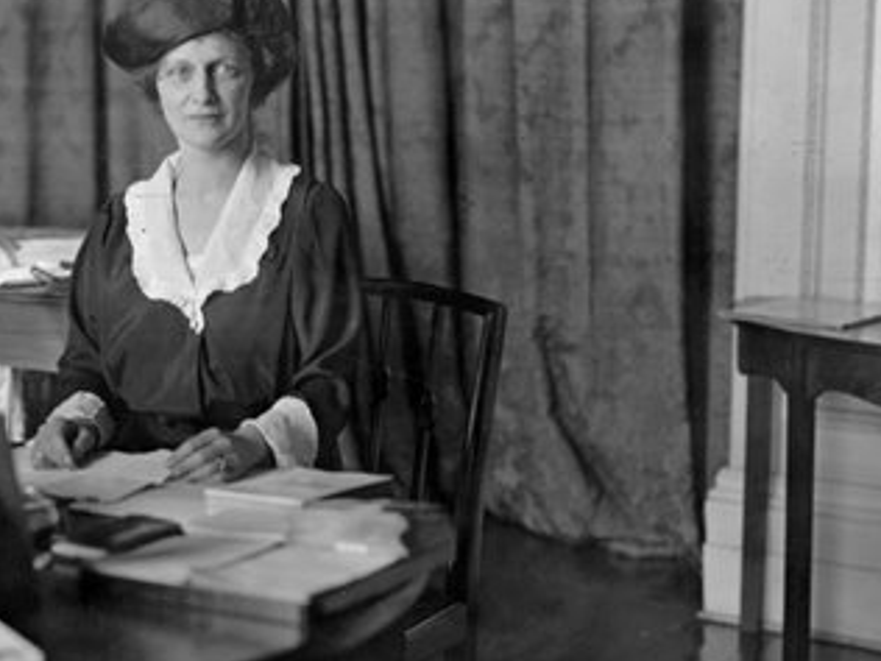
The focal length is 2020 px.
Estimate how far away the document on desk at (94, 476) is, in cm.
224.0
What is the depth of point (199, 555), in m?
1.894
